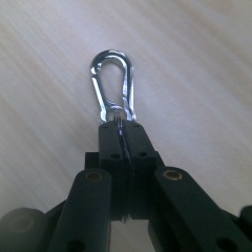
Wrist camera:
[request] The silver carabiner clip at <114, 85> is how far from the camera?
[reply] 13.3 centimetres
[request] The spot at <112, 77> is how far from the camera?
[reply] 13.3 centimetres
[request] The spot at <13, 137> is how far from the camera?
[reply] 12.7 centimetres
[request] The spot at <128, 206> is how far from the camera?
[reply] 8.4 centimetres
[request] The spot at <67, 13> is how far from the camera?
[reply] 13.2 centimetres
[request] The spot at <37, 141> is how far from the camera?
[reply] 12.9 centimetres
